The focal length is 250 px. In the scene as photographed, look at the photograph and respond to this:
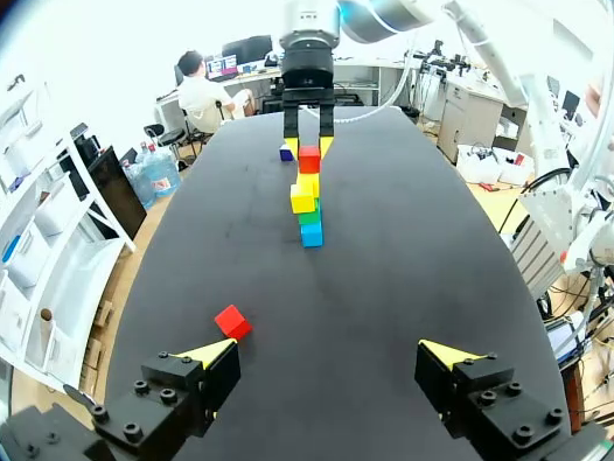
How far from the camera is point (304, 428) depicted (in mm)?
199

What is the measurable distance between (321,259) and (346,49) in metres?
2.906

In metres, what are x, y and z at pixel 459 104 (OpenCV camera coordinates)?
(1.269, -1.134, 1.622)

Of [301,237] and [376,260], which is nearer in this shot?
[376,260]

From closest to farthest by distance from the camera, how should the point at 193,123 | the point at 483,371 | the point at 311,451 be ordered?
the point at 483,371 → the point at 311,451 → the point at 193,123

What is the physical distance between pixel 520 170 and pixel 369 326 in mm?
2475

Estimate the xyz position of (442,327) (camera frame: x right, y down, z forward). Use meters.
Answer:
(0.173, 0.121, 0.261)

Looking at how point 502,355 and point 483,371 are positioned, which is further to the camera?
point 502,355

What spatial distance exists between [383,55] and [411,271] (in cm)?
296.2

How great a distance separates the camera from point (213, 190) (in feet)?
1.732

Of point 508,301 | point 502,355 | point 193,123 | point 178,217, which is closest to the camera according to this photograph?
point 502,355

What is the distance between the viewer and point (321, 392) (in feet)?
0.748

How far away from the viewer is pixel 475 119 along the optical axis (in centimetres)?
159.5

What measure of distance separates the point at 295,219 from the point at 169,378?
37.3cm

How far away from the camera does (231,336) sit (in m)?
0.271

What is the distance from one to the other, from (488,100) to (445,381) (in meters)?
2.333

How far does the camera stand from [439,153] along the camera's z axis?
574mm

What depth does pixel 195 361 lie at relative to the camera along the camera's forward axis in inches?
2.93

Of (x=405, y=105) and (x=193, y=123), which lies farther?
(x=405, y=105)

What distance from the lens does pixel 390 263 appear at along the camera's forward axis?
13.52 inches

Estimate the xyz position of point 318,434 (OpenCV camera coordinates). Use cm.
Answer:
(0.7, 21.3, 19.3)

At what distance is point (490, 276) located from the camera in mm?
301

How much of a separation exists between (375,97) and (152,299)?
3.091 meters
